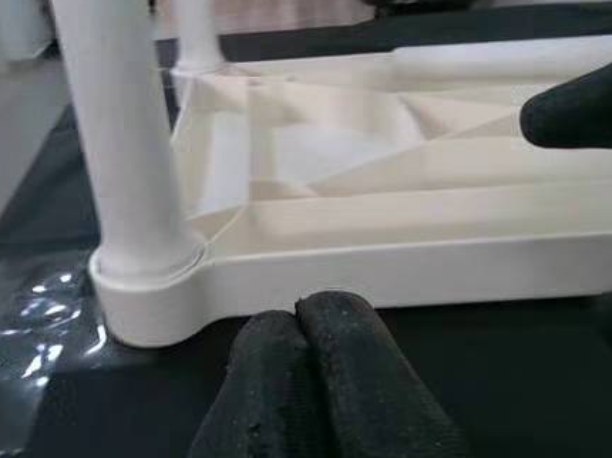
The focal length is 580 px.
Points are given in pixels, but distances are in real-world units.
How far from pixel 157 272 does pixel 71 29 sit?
0.100 m

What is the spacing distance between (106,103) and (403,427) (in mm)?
187

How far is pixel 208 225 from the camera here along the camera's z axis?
290 mm

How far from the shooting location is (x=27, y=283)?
30.4cm

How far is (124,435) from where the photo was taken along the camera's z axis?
216mm

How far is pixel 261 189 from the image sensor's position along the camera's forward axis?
12.78 inches

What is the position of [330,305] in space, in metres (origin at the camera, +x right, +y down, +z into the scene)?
(0.004, 0.012, 0.090)

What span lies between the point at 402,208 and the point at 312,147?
149mm

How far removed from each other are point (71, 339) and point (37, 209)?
15.0 centimetres

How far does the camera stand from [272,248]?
0.298 meters

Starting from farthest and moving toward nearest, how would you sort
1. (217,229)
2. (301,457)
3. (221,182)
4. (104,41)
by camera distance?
1. (221,182)
2. (217,229)
3. (104,41)
4. (301,457)

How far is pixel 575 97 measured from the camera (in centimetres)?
16.2

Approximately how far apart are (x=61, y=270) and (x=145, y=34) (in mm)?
156

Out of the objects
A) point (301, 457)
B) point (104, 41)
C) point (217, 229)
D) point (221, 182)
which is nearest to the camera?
point (301, 457)

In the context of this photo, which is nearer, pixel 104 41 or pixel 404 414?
pixel 404 414

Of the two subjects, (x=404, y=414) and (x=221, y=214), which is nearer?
(x=404, y=414)

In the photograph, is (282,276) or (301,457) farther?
(282,276)

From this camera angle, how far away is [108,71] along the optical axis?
0.692 ft

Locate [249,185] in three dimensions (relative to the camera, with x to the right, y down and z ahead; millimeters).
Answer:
(-32, -24, 325)

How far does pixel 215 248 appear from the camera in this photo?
274 millimetres

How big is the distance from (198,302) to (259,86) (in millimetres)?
281

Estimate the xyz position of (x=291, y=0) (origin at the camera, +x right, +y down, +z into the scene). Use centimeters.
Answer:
(-3.8, -53.9, 140.7)

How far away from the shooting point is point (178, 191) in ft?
0.814
